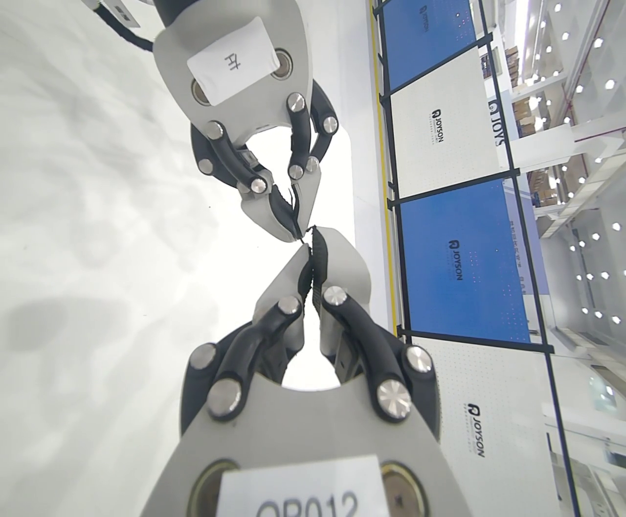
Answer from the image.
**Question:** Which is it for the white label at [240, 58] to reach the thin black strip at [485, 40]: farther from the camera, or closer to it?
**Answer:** farther

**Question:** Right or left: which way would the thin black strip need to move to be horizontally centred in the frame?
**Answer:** left

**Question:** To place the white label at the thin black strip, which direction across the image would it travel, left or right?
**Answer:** right

